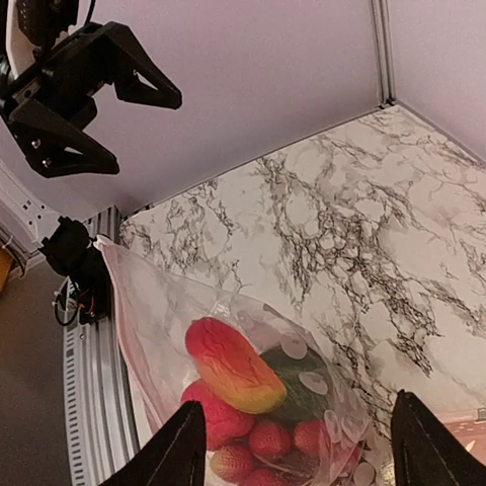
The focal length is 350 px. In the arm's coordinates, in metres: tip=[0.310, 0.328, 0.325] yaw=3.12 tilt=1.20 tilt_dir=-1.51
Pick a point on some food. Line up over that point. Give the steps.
Food: at (231, 369)
Going straight down, the gripper lands at: (350, 475)
Offset right in the image ~ -0.075 m
Offset up in the image ~ 0.070 m
Image right, in the arm's axes = (cos(yaw), sin(yaw)) = (cos(3.12), sin(3.12)) = (-1.000, 0.022)
Image up, in the arm's axes = (-sin(yaw), cos(yaw)) = (-0.022, -1.000)
Move = offset right * image right + offset up * image up = -0.075 * (-1.000, 0.022) + 0.070 * (-0.022, -1.000) = (0.073, -0.072) m
Target = tip + move = (0.310, 0.328) + (0.073, -0.072) = (0.383, 0.256) m
Length of the move = sqrt(0.073**2 + (-0.072)**2) = 0.103 m
Lined up already (within 0.02 m)? 0.103 >= 0.02, so no
